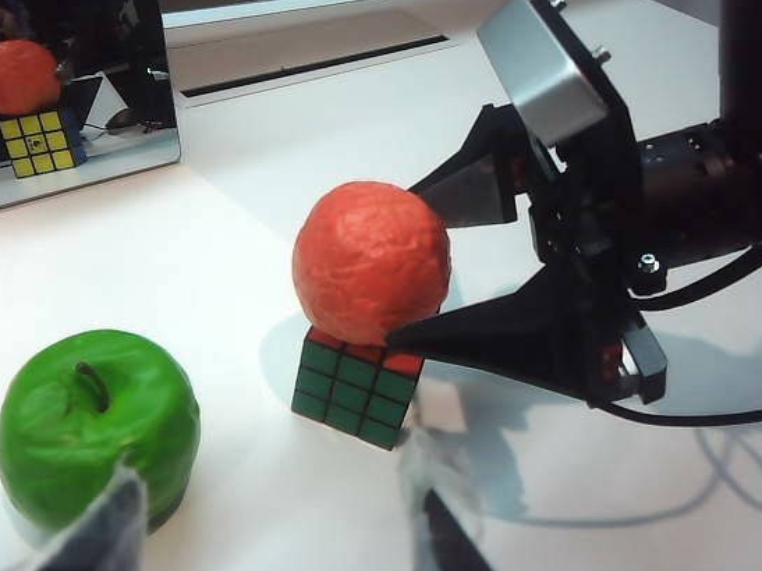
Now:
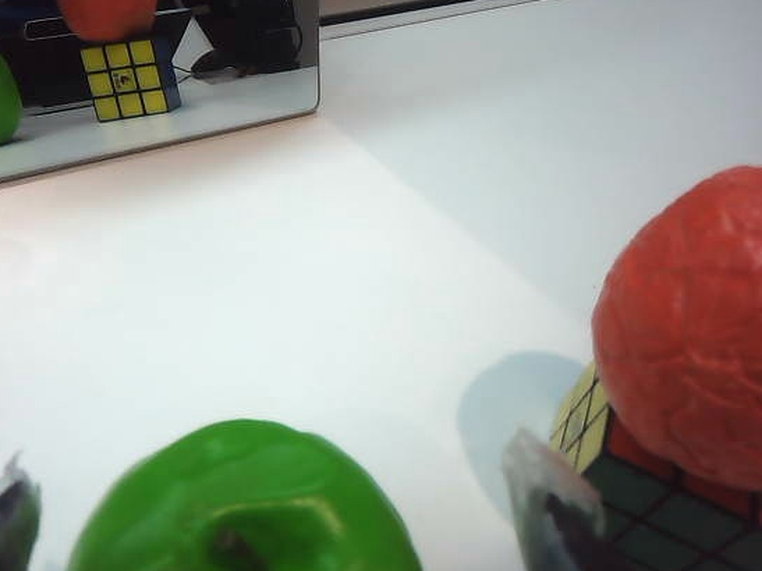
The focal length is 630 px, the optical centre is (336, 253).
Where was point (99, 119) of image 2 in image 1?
[17, 175]
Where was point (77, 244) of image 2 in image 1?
[2, 261]
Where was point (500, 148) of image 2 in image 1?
[316, 180]
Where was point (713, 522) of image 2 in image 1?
[365, 371]
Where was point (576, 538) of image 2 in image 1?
on the gripper
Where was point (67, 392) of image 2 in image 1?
[0, 349]
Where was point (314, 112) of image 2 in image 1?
[178, 161]
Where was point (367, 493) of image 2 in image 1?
[160, 355]
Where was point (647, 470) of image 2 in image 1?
[327, 345]
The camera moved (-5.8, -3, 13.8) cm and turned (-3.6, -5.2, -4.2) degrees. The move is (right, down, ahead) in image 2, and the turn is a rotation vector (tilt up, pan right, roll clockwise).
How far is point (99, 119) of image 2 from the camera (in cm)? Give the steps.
Same point in image 1: (17, 175)
Lens distortion: small
With the camera's turn undone = (17, 175) rotated by (3.6, 5.2, 4.2) degrees = (91, 118)
Parallax in x = 91 - 99 = -8 px, too small to triangulate
Depth by eye ≈ 28.9 cm
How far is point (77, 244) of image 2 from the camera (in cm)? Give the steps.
Same point in image 1: (2, 261)
Lens distortion: small
With the camera's turn undone = (2, 261) rotated by (3.6, 5.2, 4.2) degrees = (73, 200)
Parallax in y = 200 - 244 = -44 px
Pixels from centre = 200 - 253 = -53 px
Depth = (focal length * move down - pixels from centre * move ahead) / parallax = (630 * (-3) - (-53) * 13.8) / (-44) = (-1890 - (-731.4)) / (-44) = -1158.6 / (-44) = 26.3 cm
